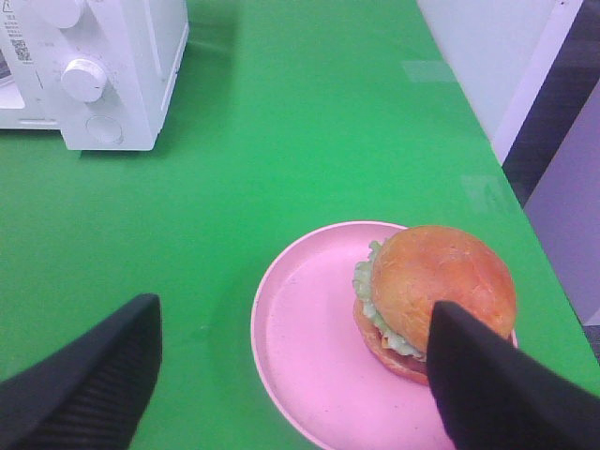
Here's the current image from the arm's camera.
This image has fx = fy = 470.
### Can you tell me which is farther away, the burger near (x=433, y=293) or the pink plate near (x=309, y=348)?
Farther: the pink plate

